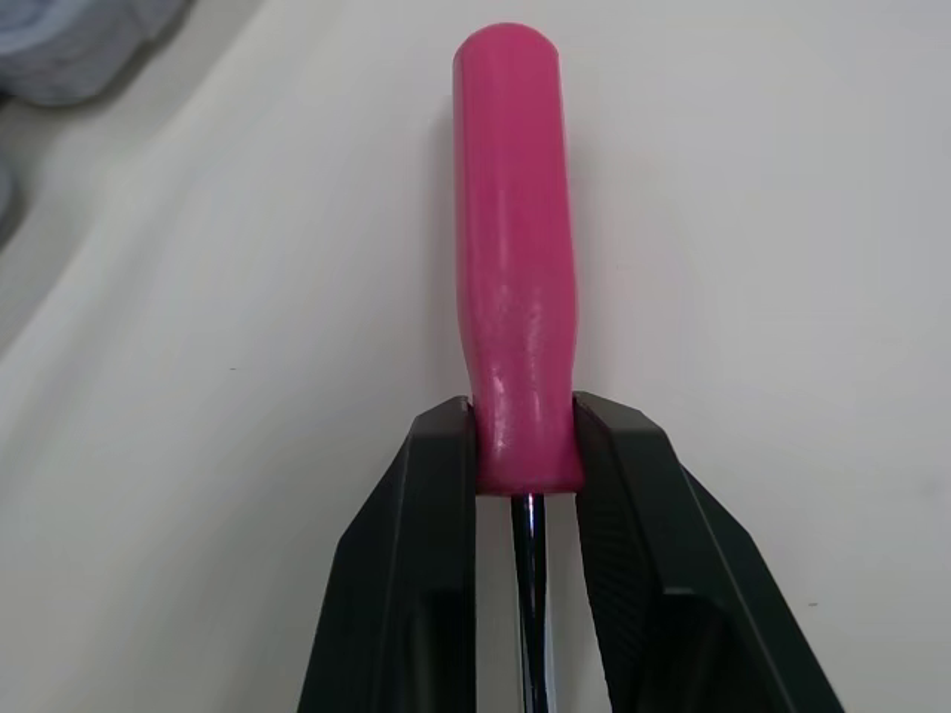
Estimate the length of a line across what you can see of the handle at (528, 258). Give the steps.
Real span ≈ 2.0 cm
Opposite edges: (457, 261), (572, 257)
Apparent span = √((572 - 457)² + (261 - 257)²) = 115 px
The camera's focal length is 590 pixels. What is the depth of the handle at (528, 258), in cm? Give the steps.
Depth = focal length × real span / apparent span = 590 × 2.0 / 115 = 10.3 cm
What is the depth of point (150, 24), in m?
0.127
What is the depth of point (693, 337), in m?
0.114
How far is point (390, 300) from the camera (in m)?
0.115
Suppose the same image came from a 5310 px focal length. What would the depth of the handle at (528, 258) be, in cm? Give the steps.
Depth = focal length × real span / apparent span = 5310 × 2.0 / 115 = 92.3 cm
